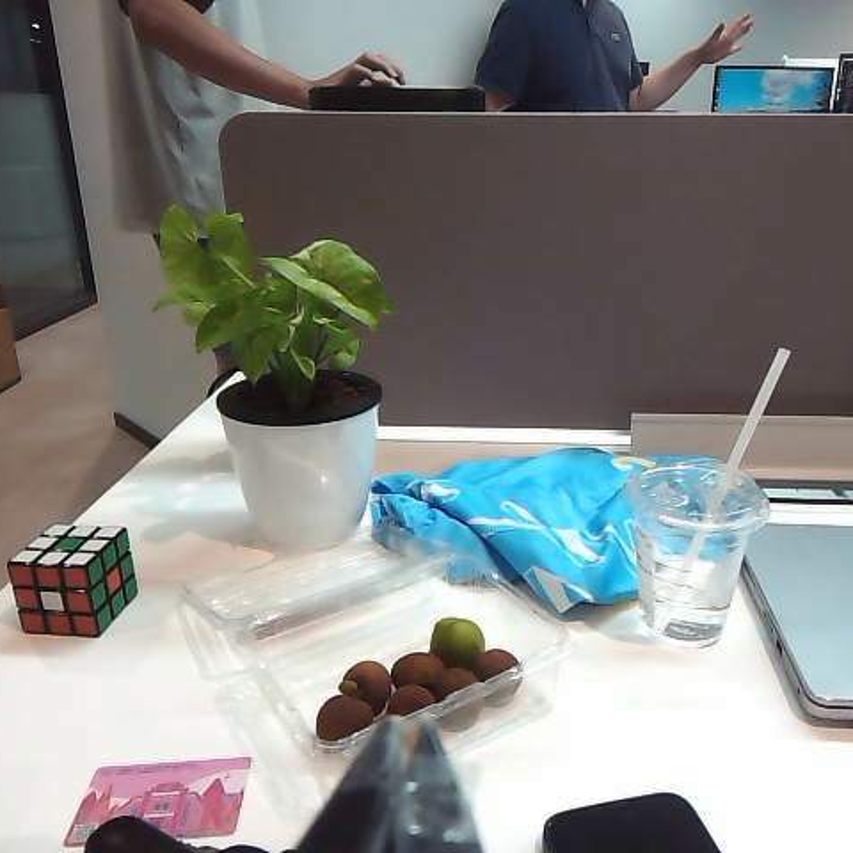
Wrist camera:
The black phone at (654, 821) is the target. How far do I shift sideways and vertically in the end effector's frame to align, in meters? Right by 0.093m, then down by 0.295m
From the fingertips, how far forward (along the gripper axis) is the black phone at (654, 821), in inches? About 7.9in
